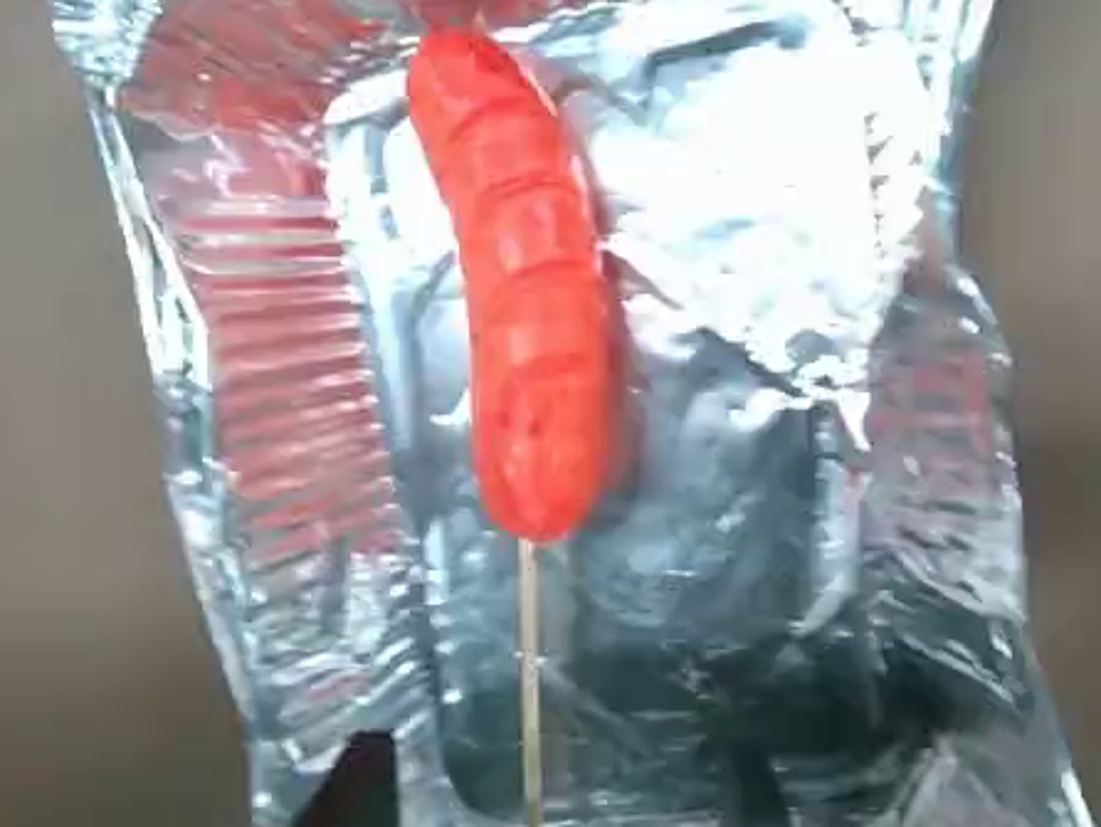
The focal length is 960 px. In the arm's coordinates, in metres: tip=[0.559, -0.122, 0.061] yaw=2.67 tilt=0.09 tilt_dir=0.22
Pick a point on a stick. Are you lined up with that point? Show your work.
Stick: pixel (529, 724)
Where the gripper would land: (599, 639)
Gap right in the image ≈ -0.016 m
Gap up in the image ≈ -0.021 m
Image right, in the arm's axes = (cos(yaw), sin(yaw)) = (cos(2.67), sin(2.67)) = (-0.891, 0.454)
Image up, in the arm's axes = (-sin(yaw), cos(yaw)) = (-0.454, -0.891)
Move = gap right × image right + gap up × image up = -0.016 × (-0.891, 0.454) + (-0.021) × (-0.454, -0.891) = (0.024, 0.011) m
Target = tip + move = (0.559, -0.122) + (0.024, 0.011) = (0.583, -0.111) m
Length of the move = √(0.024² + 0.011²) = 0.026 m
Lined up (within 0.02 m)? 0.026 ≥ 0.02, so no
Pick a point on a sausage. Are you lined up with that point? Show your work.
Sausage: pixel (536, 332)
Where the gripper would land: (599, 639)
Gap right in the image ≈ -0.010 m
Gap up in the image ≈ 0.069 m
Image right, in the arm's axes = (cos(yaw), sin(yaw)) = (cos(2.67), sin(2.67)) = (-0.891, 0.454)
Image up, in the arm's axes = (-sin(yaw), cos(yaw)) = (-0.454, -0.891)
Move = gap right × image right + gap up × image up = -0.010 × (-0.891, 0.454) + 0.069 × (-0.454, -0.891) = (-0.022, -0.066) m
Target = tip + move = (0.559, -0.122) + (-0.022, -0.066) = (0.537, -0.188) m
Length of the move = √((-0.022)² + (-0.066)²) = 0.070 m
Lined up (within 0.02 m)? 0.070 ≥ 0.02, so no
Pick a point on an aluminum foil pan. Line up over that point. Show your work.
Aluminum foil pan: pixel (929, 554)
Where the gripper would land: (599, 639)
Gap right in the image ≈ 0.063 m
Gap up in the image ≈ 0.030 m
Image right, in the arm's axes = (cos(yaw), sin(yaw)) = (cos(2.67), sin(2.67)) = (-0.891, 0.454)
Image up, in the arm's axes = (-sin(yaw), cos(yaw)) = (-0.454, -0.891)
Move = gap right × image right + gap up × image up = 0.063 × (-0.891, 0.454) + 0.030 × (-0.454, -0.891) = (-0.070, 0.002) m
Target = tip + move = (0.559, -0.122) + (-0.070, 0.002) = (0.489, -0.120) m
Length of the move = √((-0.070)² + 0.002²) = 0.070 m
Lined up to begin with (within 0.02 m)? 0.070 ≥ 0.02, so no
